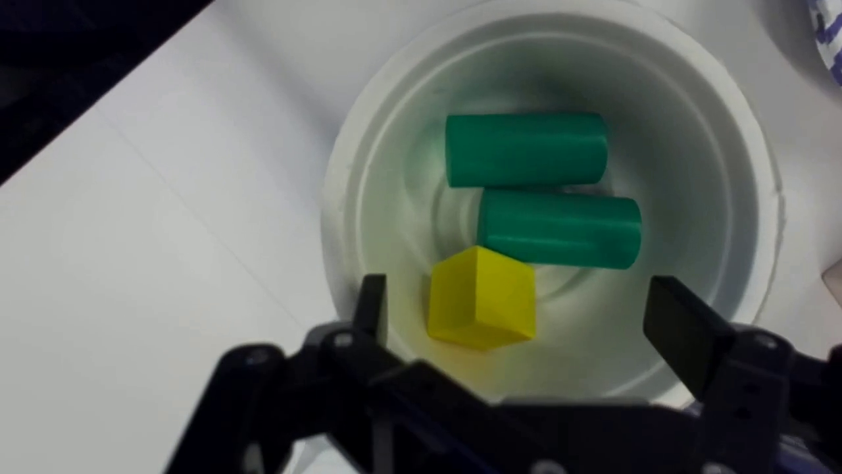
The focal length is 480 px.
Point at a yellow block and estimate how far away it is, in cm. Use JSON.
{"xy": [481, 320], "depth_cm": 17.2}
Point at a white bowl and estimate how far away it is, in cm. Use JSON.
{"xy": [527, 54], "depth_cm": 17.3}
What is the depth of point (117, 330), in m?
0.222
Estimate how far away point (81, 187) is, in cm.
21.5
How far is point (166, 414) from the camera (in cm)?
22.7
